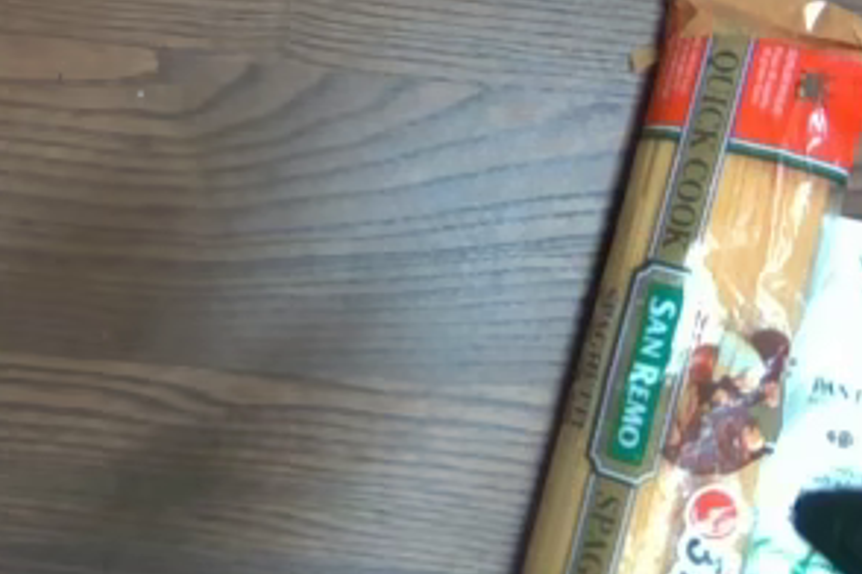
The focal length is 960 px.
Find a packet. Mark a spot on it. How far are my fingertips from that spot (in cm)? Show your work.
Where the fingertips would meet: pixel (380, 530), depth ≈ 9.5 cm
Packet: pixel (778, 60), depth ≈ 35.9 cm
Ahead = object depth − fingertip depth = 35.9 − 9.5 = 26.4 cm
Right of the fingertips ≈ 14.8 cm
Down from the fingertips ≈ -8.4 cm
Distance = √(ahead² + right² + down²) = √(26.4² + 14.8² + (-8.4)²) = 31.4 cm
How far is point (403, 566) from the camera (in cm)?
37.3
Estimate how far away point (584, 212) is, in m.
0.390
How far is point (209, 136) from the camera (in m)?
0.382
